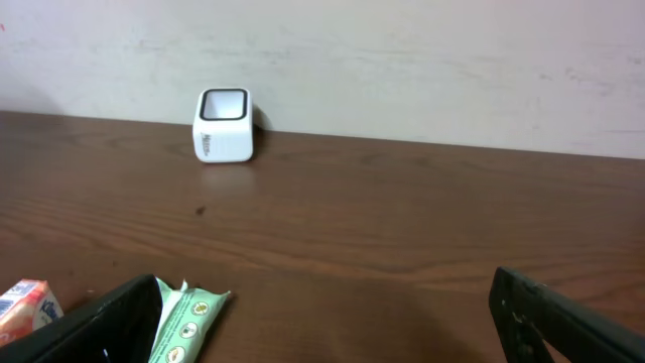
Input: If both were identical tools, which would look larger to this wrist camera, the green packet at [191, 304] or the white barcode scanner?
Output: The green packet
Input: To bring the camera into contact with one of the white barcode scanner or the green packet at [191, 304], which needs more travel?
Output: The white barcode scanner
